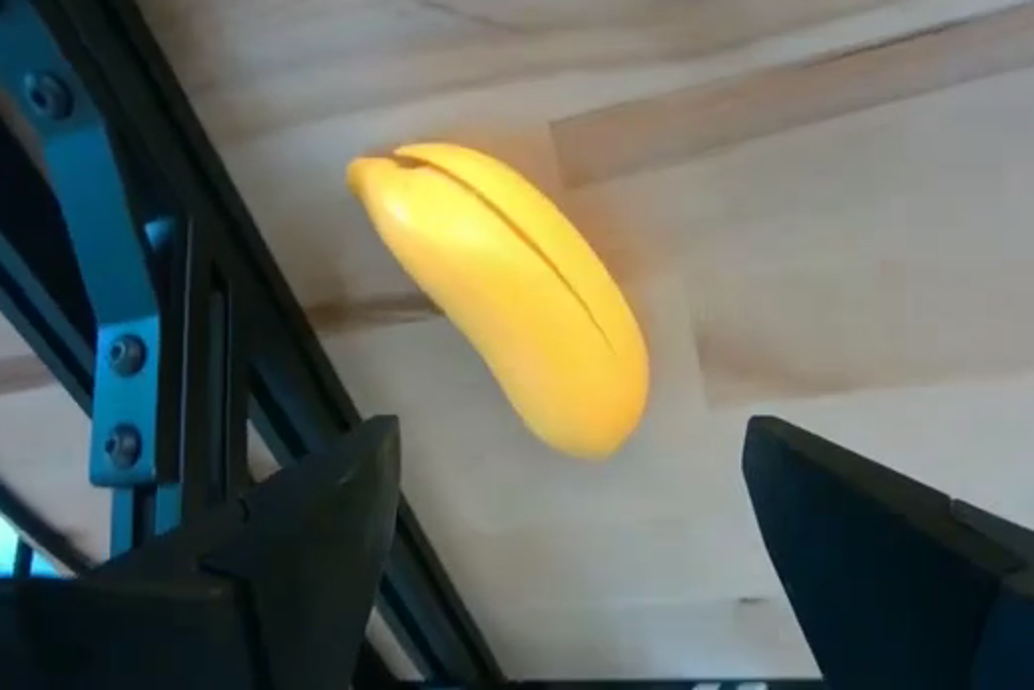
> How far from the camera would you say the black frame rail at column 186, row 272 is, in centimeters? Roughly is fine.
From where the picture was taken, the black frame rail at column 186, row 272 is about 15 centimeters away.
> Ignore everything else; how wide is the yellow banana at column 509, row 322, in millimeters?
Measured across, the yellow banana at column 509, row 322 comes to 35 millimeters.
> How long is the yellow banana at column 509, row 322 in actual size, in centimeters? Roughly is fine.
The span of the yellow banana at column 509, row 322 along its longest direction is 9 centimeters.
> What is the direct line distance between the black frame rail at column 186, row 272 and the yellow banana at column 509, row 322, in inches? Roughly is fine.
The black frame rail at column 186, row 272 and the yellow banana at column 509, row 322 are 3 inches apart.
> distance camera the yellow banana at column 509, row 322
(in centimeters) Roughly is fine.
The distance from the camera to the yellow banana at column 509, row 322 is 14 centimeters.
